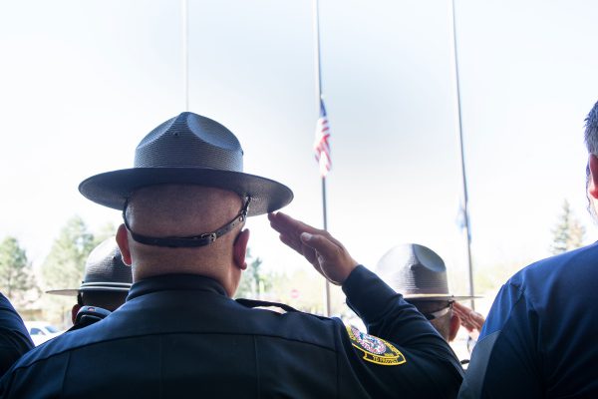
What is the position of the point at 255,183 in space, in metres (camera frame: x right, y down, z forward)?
(-0.13, -0.05, 1.75)

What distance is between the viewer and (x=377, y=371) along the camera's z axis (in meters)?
1.53

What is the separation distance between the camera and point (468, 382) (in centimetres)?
144

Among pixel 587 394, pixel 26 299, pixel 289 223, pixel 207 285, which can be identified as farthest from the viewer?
pixel 26 299

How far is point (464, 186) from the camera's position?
15.9 m

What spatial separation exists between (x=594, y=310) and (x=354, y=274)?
684 millimetres

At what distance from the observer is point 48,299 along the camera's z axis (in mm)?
46344

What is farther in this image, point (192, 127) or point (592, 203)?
point (192, 127)

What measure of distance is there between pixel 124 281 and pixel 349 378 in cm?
190

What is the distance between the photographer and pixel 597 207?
1430mm

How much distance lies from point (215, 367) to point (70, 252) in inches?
1962

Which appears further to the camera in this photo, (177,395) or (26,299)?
(26,299)

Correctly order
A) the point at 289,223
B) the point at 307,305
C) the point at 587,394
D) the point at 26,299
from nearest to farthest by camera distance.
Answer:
the point at 587,394 < the point at 289,223 < the point at 26,299 < the point at 307,305

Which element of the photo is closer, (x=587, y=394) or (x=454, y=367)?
(x=587, y=394)

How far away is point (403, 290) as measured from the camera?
325cm

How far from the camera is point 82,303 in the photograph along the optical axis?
2990 mm

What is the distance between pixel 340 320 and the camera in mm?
1672

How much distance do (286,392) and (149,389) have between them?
0.33 metres

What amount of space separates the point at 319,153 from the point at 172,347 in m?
12.7

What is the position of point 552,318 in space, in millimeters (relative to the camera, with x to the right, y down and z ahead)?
(598, 281, 1355)

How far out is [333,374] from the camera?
1515mm

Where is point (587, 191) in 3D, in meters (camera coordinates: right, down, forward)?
(0.75, -0.02, 1.49)
